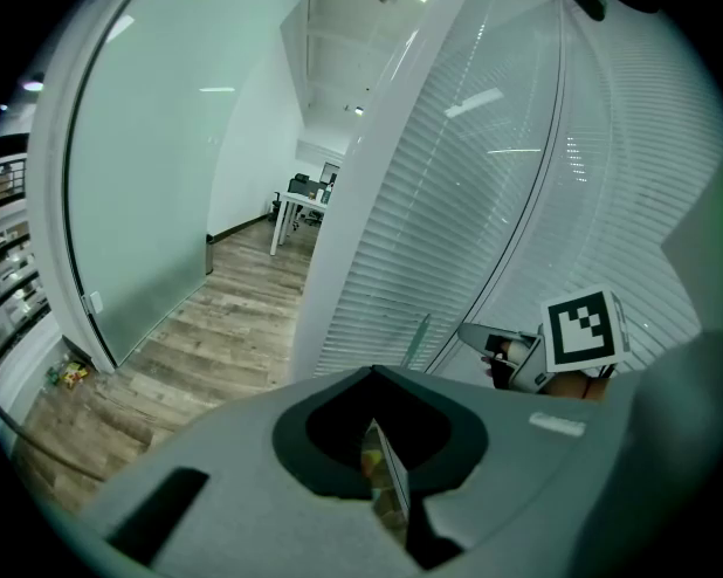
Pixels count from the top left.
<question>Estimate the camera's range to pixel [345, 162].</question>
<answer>About 255 mm from the camera.</answer>
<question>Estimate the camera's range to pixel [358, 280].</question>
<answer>About 376 mm from the camera.</answer>
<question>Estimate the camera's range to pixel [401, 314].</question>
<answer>About 452 mm from the camera.</answer>
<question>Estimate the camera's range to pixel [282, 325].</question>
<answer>About 1161 mm from the camera.</answer>
